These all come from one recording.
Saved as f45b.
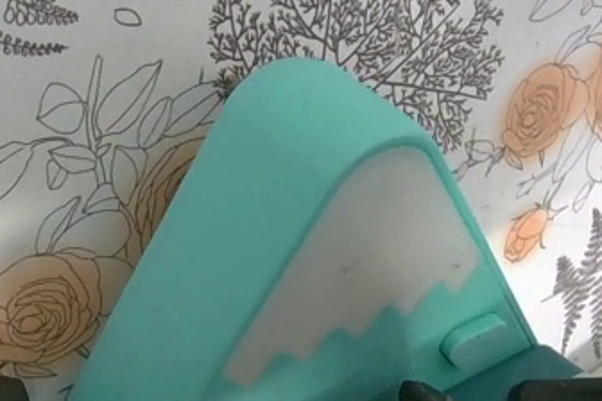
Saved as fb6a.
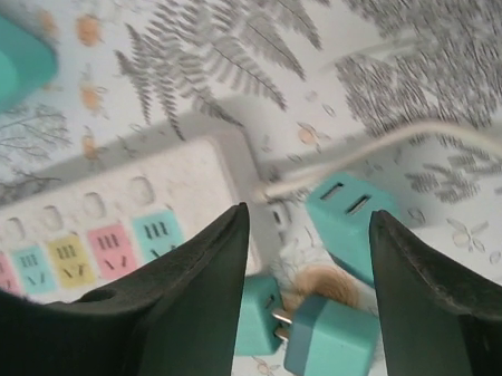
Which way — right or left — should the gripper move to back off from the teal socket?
Left.
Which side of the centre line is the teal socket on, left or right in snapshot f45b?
Left.
